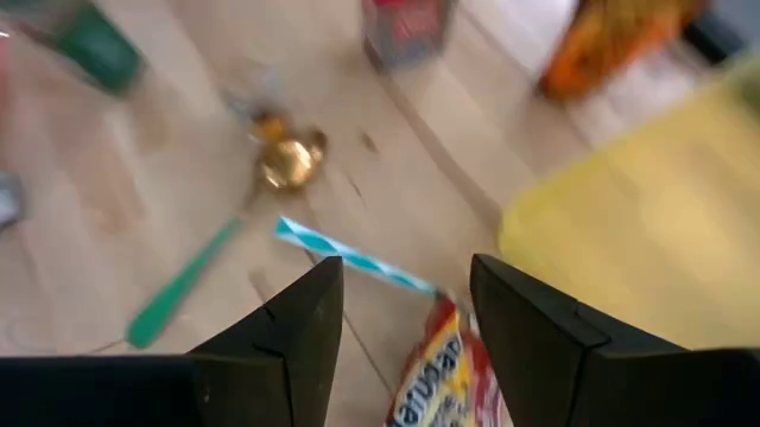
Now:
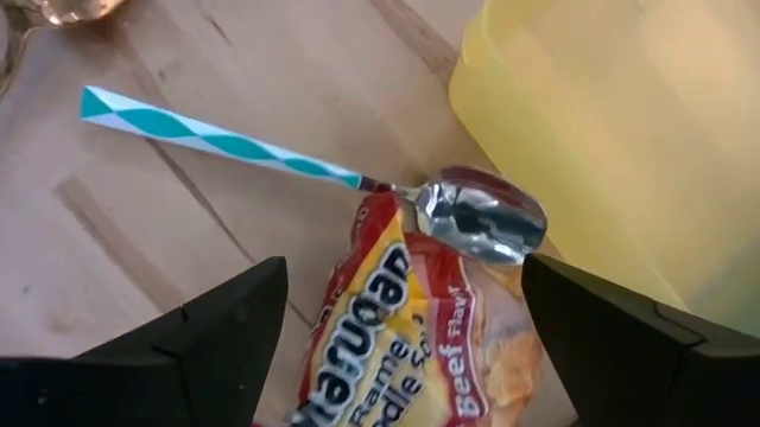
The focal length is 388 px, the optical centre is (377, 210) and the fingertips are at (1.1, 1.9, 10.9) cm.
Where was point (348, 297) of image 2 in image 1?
[421, 362]
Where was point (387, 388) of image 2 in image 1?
[441, 423]
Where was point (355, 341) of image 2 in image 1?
[424, 389]
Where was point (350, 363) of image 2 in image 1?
[420, 402]
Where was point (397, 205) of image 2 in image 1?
[456, 309]
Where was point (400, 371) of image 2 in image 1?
[450, 415]
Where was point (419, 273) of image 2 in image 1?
[467, 356]
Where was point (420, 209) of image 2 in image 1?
[472, 315]
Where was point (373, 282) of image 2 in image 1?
[438, 355]
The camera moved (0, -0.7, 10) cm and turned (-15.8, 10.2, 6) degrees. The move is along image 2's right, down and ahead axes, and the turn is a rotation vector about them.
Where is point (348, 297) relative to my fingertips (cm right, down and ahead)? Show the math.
Match in image 1: (421, 362)
Lens distortion: small
Without the rotation = (421, 362) rotated by (15.8, -10.2, -6) degrees = (360, 246)
Disparity in y = 246 - 297 = -51 px
Pixels from centre = 246 - 210 = 36 px
Depth = (focal length · move down - pixels from centre · move ahead) / disparity = (388 · (-0.7) - 36 · 10) / (-51) = (-271.6 - 360) / (-51) = -631.6 / (-51) = 12.4 cm
Right of the camera = (x - centre x) · depth / focal length = (348 - 377) · 12.4 / 388 = -0.9 cm
Down from the camera = (y - centre y) · depth / focal length = (297 - 210) · 12.4 / 388 = 2.8 cm
Offset = (right, down, depth) - fingertips = (-0.9, 2.8, 12.4) - (1.1, 1.9, 10.9) = (-2.0, 0.9, 1.5) cm
Would closing now pinch that exact spot? maybe
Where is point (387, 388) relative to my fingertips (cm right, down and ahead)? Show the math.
Match in image 1: (441, 423)
Lens distortion: small
Without the rotation = (441, 423) rotated by (15.8, -10.2, -6) degrees = (382, 294)
Disparity in y = 294 - 388 = -94 px
Pixels from centre = 294 - 210 = 84 px
Depth = (focal length · move down - pixels from centre · move ahead) / disparity = (388 · (-0.7) - 84 · 10) / (-94) = (-271.6 - 840) / (-94) = -1111.6 / (-94) = 11.8 cm
Right of the camera = (x - centre x) · depth / focal length = (387 - 377) · 11.8 / 388 = 0.3 cm
Down from the camera = (y - centre y) · depth / focal length = (388 - 210) · 11.8 / 388 = 5.4 cm
Offset = (right, down, depth) - fingertips = (0.3, 5.4, 11.8) - (1.1, 1.9, 10.9) = (-0.8, 3.5, 0.9) cm
Would closing now pinch that exact spot? no
